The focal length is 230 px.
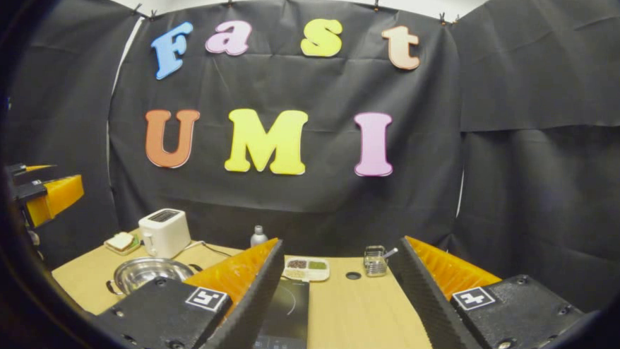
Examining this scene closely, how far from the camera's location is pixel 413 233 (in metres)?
0.924

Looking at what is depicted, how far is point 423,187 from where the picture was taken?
896 millimetres

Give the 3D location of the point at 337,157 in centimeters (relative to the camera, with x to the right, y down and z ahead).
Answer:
(11.1, -8.0, 93.2)

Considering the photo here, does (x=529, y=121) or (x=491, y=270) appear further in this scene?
(x=491, y=270)

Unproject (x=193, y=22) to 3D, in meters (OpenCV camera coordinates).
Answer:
(-0.733, -0.968, 0.927)

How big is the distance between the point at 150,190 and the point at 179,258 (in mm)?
486

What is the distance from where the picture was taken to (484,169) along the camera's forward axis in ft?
2.267

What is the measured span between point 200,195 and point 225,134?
333 mm

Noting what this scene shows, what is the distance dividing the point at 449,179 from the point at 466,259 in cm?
41.2

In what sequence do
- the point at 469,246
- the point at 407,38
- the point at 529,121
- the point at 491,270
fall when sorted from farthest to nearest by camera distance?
1. the point at 407,38
2. the point at 469,246
3. the point at 491,270
4. the point at 529,121

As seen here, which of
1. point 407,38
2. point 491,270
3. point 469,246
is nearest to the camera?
point 491,270

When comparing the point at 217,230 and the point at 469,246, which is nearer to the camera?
the point at 469,246

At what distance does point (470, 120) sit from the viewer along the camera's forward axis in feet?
2.487

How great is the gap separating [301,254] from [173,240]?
1.813ft

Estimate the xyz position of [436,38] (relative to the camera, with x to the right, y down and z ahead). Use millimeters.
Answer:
(607, -754, 808)

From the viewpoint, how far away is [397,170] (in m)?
0.915

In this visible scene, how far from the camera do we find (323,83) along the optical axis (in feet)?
3.069

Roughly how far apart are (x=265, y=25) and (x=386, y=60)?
2.139ft

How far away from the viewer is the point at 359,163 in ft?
3.006

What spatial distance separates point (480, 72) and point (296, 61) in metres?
0.821

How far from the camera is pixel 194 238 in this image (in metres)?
0.986

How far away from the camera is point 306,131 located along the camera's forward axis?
0.945m

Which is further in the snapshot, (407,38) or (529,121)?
(407,38)
